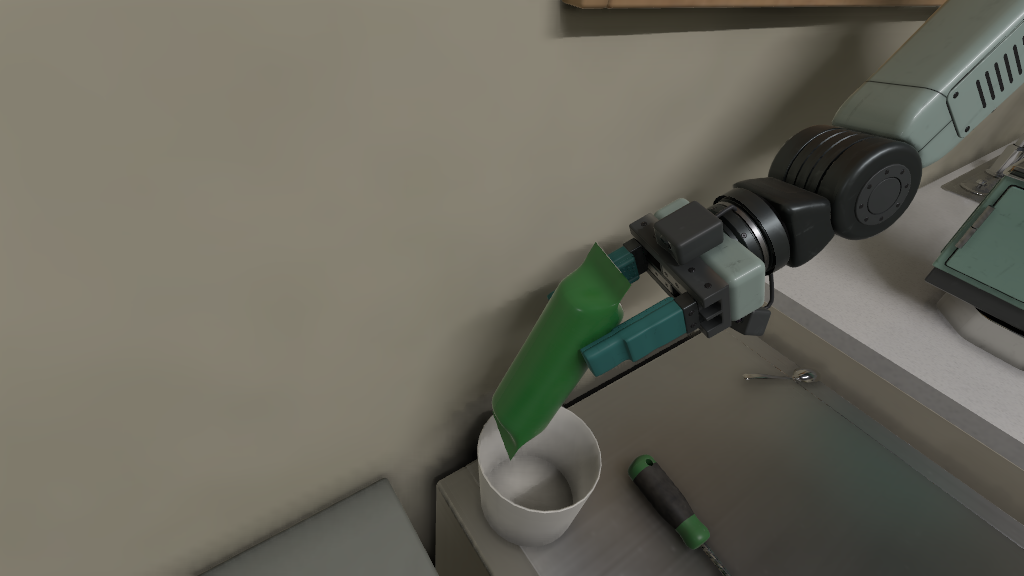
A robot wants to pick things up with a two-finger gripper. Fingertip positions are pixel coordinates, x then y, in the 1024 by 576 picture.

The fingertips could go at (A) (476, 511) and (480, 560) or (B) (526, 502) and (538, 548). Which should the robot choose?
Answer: B

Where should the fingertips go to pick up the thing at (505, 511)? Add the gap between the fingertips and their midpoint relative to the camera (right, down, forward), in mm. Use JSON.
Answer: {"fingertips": [[499, 548], [540, 498]], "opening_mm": 61, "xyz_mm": [8, 213, 435]}

